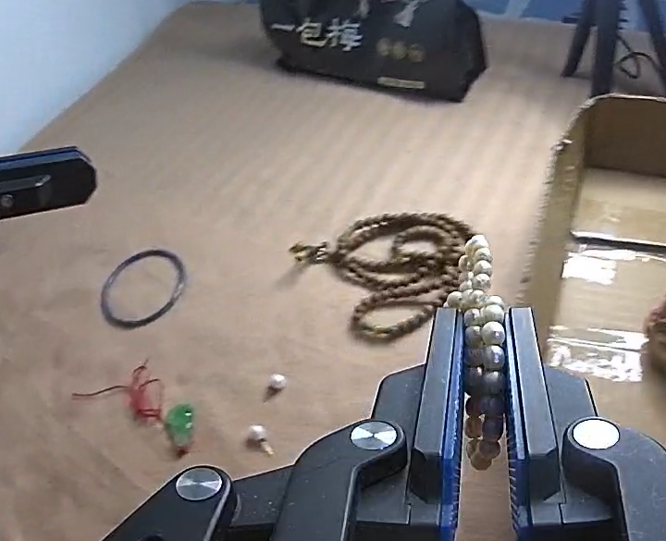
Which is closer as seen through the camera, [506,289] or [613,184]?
[506,289]

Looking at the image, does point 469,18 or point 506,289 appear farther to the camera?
point 469,18

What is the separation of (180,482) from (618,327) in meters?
0.281

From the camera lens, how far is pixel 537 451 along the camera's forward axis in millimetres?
78

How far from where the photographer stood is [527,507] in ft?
0.243

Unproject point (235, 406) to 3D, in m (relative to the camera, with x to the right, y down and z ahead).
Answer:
(-0.060, 0.080, 0.329)

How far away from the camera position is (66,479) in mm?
316

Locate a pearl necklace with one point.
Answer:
[478,302]

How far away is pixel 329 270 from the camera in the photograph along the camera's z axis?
1.261 feet

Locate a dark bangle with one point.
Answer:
(145,288)

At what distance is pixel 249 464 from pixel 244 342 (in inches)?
3.31

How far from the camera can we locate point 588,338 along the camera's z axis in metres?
0.295

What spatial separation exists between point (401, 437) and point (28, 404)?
36.8 centimetres

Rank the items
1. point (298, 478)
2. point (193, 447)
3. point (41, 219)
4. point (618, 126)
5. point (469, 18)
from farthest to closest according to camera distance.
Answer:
point (41, 219), point (469, 18), point (618, 126), point (193, 447), point (298, 478)

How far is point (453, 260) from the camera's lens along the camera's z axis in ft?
1.170

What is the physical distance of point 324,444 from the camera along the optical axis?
8.7 cm

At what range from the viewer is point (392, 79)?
51.5 centimetres

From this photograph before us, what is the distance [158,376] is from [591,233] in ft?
0.973

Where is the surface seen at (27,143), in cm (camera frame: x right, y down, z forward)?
(-38.3, -13.2, 61.4)
